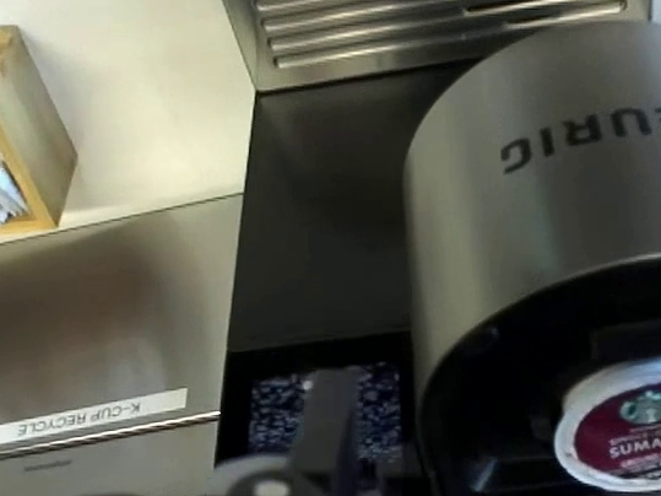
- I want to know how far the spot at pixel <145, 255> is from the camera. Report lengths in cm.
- Approximately 56.1 cm
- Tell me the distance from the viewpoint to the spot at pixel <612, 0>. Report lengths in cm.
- Approximately 43.3 cm
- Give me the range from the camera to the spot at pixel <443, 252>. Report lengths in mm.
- Approximately 231 mm
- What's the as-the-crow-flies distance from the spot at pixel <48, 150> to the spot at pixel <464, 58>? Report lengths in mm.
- Approximately 232 mm
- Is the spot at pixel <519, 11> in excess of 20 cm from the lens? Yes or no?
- Yes
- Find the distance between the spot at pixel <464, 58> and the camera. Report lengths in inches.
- Approximately 18.0 in
